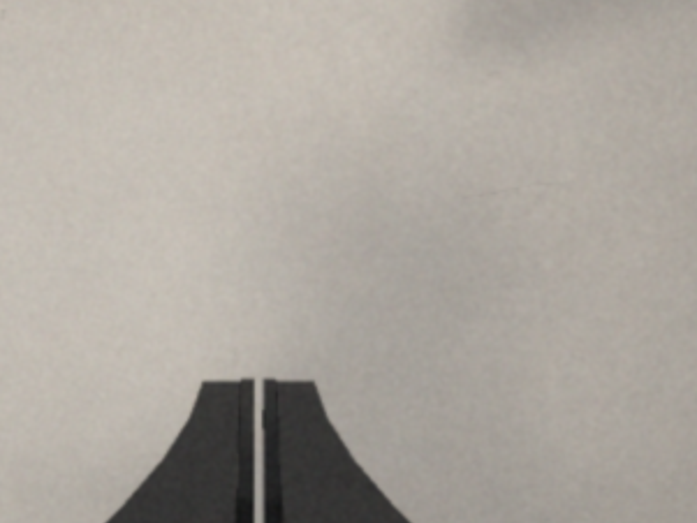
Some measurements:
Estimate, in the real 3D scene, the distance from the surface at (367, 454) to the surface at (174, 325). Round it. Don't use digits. Five centimetres
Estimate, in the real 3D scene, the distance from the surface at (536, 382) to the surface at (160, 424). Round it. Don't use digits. Eight centimetres
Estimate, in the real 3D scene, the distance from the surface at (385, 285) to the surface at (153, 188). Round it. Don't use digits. Five centimetres
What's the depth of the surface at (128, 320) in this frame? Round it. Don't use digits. Eighteen centimetres
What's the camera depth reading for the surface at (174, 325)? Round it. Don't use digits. Eighteen centimetres
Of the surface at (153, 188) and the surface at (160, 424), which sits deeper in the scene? The surface at (160, 424)
